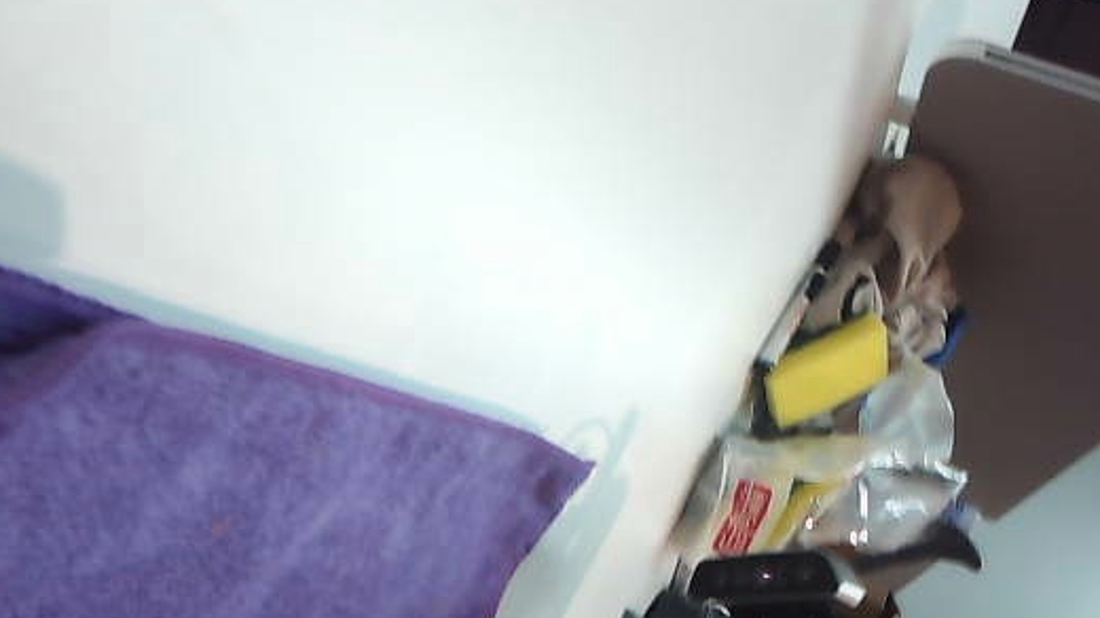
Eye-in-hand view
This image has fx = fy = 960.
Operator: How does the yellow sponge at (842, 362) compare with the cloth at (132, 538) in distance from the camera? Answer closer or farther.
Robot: farther
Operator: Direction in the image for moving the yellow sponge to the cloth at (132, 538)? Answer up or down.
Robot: down
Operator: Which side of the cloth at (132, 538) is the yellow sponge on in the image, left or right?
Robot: right
